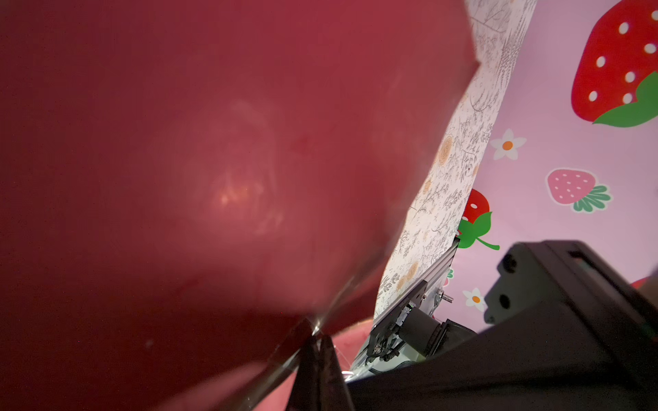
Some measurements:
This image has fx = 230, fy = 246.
Who's closer to the camera, the spot at pixel x=489, y=16 or the spot at pixel x=497, y=178?
=> spot at pixel x=489, y=16
i need the depth for the spot at pixel x=514, y=234
Report lengths in millimetres. Number only.
=> 544
Depth to the spot at pixel x=505, y=161, please. Report lengths in millimetres. Number only.
=> 526
